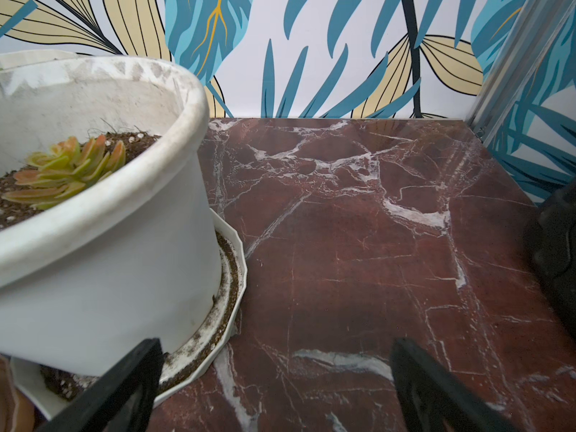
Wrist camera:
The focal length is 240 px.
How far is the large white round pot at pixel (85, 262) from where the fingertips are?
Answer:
Approx. 0.076 m
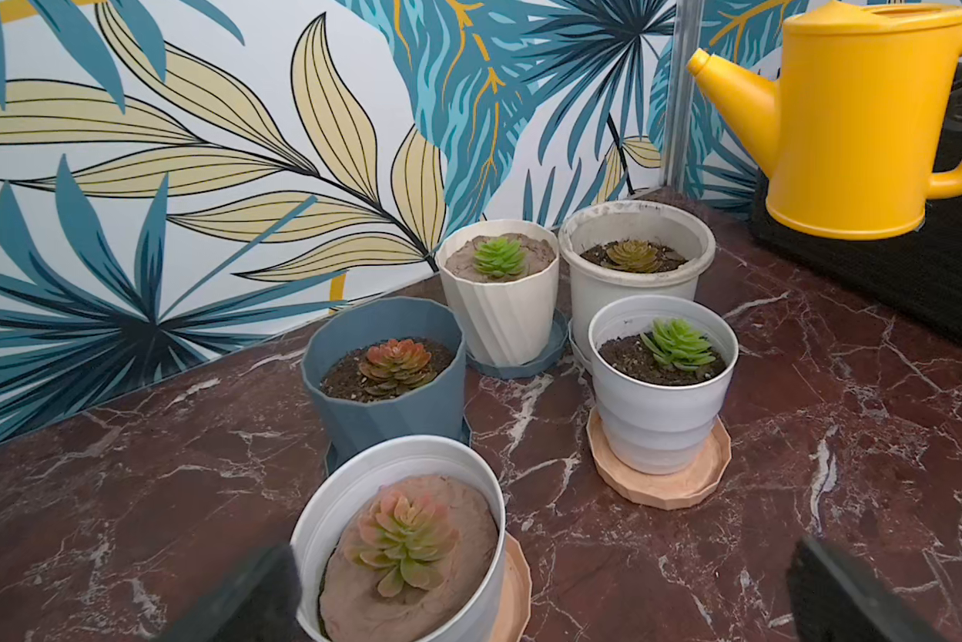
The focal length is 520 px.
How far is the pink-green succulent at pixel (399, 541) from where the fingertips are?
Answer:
Approx. 0.255 m
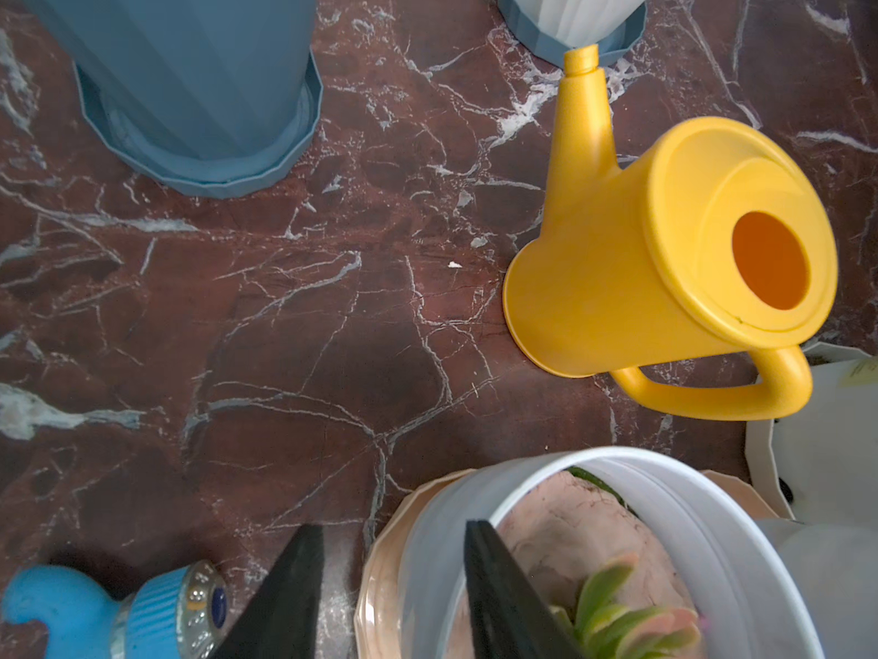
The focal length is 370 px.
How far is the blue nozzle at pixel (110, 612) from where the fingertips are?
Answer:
Approx. 0.149 m
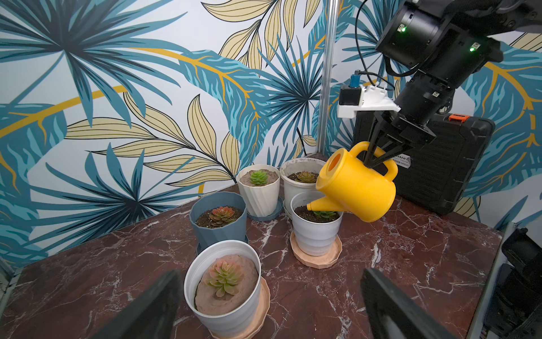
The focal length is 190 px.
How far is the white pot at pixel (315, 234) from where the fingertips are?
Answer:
Approx. 0.367 m
